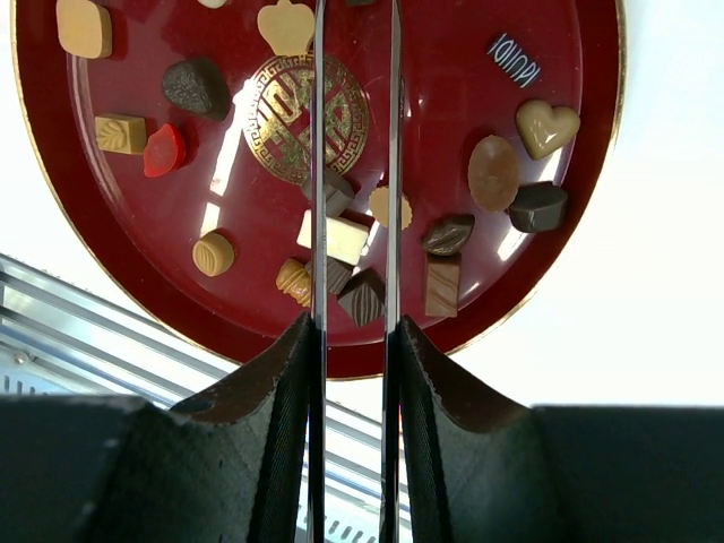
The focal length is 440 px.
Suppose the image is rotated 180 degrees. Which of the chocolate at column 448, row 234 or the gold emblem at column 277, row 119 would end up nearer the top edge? the chocolate
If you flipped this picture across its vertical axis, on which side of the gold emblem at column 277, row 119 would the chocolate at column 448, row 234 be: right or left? left
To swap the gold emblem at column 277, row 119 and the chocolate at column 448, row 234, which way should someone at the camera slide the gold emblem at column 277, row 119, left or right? right
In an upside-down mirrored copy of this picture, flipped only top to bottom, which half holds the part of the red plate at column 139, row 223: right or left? left
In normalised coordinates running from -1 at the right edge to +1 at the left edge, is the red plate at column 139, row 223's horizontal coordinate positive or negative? positive
